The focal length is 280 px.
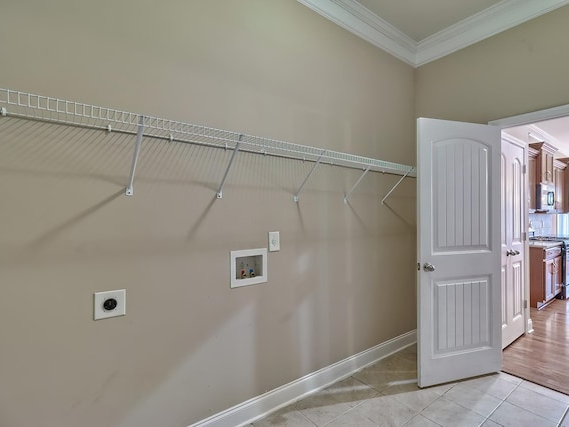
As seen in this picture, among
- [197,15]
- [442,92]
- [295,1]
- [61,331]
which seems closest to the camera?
[61,331]

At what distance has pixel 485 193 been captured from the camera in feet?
7.38

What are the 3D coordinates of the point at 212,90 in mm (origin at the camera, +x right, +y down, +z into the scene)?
(-416, -717, 1668)

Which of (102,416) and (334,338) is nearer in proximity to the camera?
(102,416)

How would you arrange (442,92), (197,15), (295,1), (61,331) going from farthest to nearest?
(442,92) → (295,1) → (197,15) → (61,331)

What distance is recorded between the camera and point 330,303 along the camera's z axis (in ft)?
7.21

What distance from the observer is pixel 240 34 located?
1.77 metres

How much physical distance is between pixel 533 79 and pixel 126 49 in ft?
9.24

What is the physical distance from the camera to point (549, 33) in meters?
2.03

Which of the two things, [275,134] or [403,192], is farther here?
[403,192]

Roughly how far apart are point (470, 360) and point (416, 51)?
2902 mm

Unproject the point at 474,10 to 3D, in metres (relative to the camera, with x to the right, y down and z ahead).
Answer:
(1.59, -1.69, 2.29)

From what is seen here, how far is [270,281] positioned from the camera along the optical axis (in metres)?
1.89

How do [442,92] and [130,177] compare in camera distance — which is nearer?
[130,177]

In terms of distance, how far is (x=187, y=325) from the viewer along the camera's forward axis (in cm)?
158

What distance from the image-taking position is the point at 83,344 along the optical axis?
132cm

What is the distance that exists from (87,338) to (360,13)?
9.43 feet

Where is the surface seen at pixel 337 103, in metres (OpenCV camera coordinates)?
(0.43, -0.89, 2.26)

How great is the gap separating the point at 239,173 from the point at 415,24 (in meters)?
2.17

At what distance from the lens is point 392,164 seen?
7.13ft

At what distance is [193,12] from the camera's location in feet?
5.25

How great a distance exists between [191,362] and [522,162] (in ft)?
12.4

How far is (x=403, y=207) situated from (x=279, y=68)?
68.1 inches
